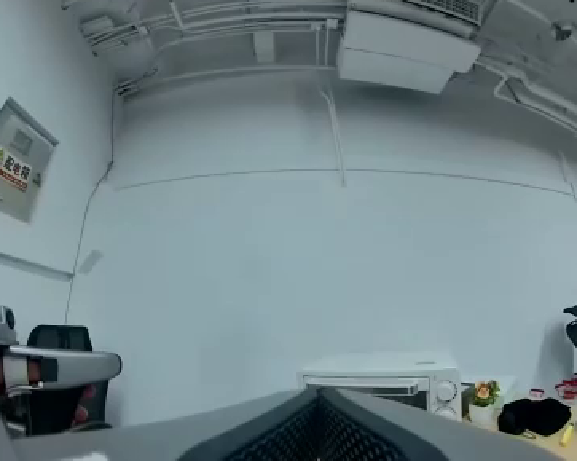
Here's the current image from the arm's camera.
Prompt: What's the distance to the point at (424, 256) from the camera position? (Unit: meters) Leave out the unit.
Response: 1.377

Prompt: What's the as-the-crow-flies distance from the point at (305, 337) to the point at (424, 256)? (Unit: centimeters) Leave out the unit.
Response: 90.7

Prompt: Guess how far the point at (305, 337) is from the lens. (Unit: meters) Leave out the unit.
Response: 1.236

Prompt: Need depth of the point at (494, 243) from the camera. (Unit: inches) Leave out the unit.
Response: 54.7

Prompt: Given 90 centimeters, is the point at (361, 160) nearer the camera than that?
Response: no

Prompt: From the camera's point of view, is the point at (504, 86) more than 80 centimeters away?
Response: yes

